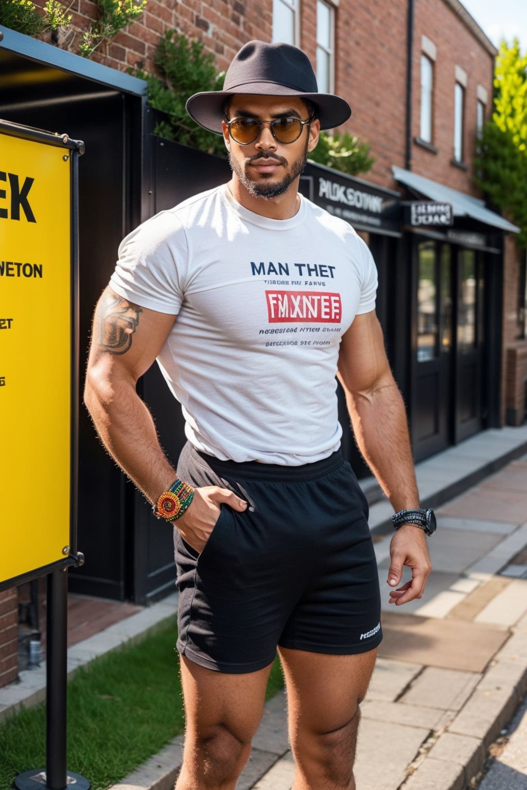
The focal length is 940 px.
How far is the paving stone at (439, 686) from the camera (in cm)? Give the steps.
Edge pixels: (398, 702), (480, 675)
Actual size ≈ 39.1 cm
Size in pixels = √((480 − 398)² + (702 − 675)²) = 86 px
Depth = focal length × actual size ÷ size in pixels = 940 × 39.1 ÷ 86 = 427.4 cm
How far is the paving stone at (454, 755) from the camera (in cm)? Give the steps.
Edge pixels: (441, 736), (479, 772)
Actual size ≈ 20.1 cm
Size in pixels = √((479 − 441)² + (772 − 736)²) = 52 px
Depth = focal length × actual size ÷ size in pixels = 940 × 20.1 ÷ 52 = 363.3 cm
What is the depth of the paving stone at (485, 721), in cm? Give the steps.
Edge pixels: (450, 732), (525, 692)
Actual size ≈ 35.8 cm
Size in pixels = √((525 − 450)² + (732 − 692)²) = 85 px
Depth = focal length × actual size ÷ size in pixels = 940 × 35.8 ÷ 85 = 395.9 cm
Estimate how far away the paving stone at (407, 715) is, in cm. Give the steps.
Edge pixels: (361, 707), (448, 722)
Actual size ≈ 37.0 cm
Size in pixels = √((448 − 361)² + (722 − 707)²) = 88 px
Depth = focal length × actual size ÷ size in pixels = 940 × 37.0 ÷ 88 = 395.2 cm
